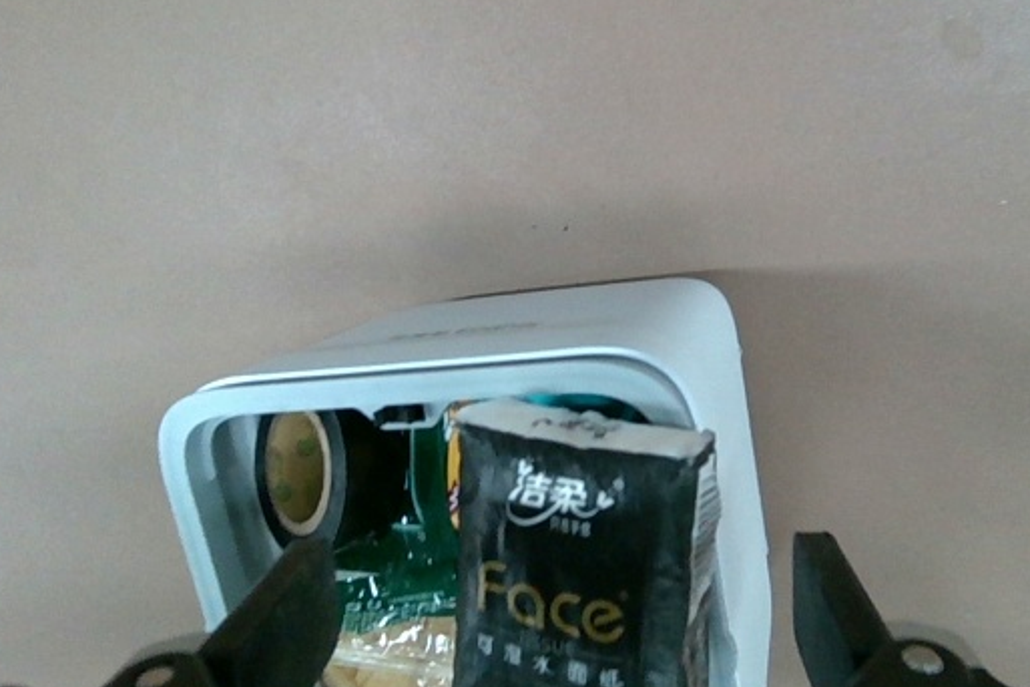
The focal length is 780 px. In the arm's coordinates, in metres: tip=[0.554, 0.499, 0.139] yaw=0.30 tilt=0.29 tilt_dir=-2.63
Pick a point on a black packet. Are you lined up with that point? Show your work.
Black packet: at (581, 585)
Going straight down, the gripper lands at: (566, 549)
Error right in the image: about 0.005 m
Error up in the image: about -0.005 m
Image right, in the arm's axes = (cos(yaw), sin(yaw)) = (cos(0.30), sin(0.30)) = (0.955, 0.296)
Image up, in the arm's axes = (-sin(yaw), cos(yaw)) = (-0.296, 0.955)
Move = error right * image right + error up * image up = 0.005 * (0.955, 0.296) + (-0.005) * (-0.296, 0.955) = (0.006, -0.003) m
Target = tip + move = (0.554, 0.499) + (0.006, -0.003) = (0.560, 0.496) m
Length of the move = sqrt(0.006^2 + (-0.003)^2) = 0.007 m
Lined up (within 0.02 m)? 0.007 < 0.02, so yes
